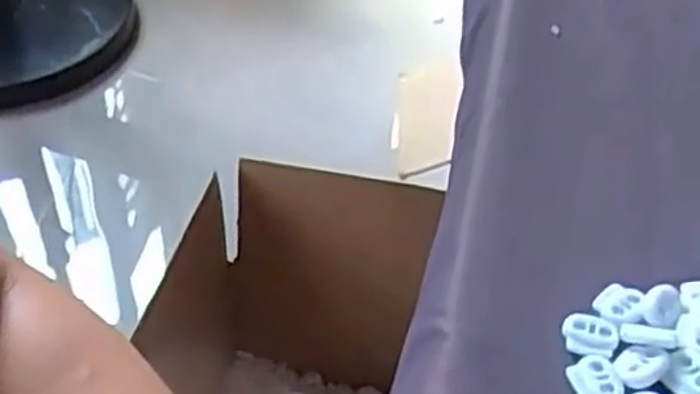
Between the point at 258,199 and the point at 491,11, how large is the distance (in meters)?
0.310

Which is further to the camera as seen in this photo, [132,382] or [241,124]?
[241,124]

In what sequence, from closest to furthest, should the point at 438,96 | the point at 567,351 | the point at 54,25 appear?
the point at 567,351
the point at 54,25
the point at 438,96

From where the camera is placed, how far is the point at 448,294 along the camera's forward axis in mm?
378

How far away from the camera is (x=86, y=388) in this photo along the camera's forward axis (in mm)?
282

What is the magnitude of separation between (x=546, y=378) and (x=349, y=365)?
1.875 feet

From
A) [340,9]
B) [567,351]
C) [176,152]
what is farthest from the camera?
[176,152]

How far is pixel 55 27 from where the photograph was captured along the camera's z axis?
1371 mm

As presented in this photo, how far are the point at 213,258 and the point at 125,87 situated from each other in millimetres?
1200

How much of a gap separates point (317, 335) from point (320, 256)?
0.104 m

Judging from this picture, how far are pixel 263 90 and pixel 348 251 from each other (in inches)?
39.48

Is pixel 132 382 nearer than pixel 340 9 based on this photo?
Yes

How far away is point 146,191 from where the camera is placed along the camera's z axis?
2096 mm

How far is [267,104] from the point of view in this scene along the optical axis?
70.55 inches

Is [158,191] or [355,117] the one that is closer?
[355,117]

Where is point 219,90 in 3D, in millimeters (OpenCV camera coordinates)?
(-267, -217, 1818)

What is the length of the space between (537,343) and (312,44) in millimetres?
1339

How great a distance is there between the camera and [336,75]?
1.682 m

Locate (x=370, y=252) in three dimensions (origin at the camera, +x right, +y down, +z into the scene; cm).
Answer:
(1.8, 5.1, 80.6)

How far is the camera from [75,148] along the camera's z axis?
2.066 m

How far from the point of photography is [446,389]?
34.0 cm

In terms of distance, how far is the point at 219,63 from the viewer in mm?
1757

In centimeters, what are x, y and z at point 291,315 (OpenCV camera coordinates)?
(-5.8, 11.8, 87.5)
